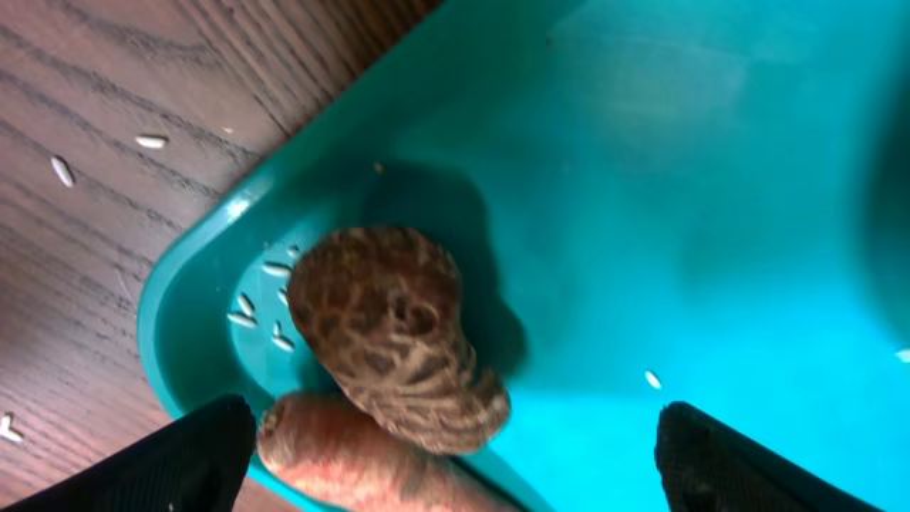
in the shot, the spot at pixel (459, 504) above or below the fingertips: Below
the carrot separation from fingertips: 39 mm
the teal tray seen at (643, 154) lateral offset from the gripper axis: Right: 43 mm
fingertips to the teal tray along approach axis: 33 mm
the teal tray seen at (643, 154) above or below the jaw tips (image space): Above
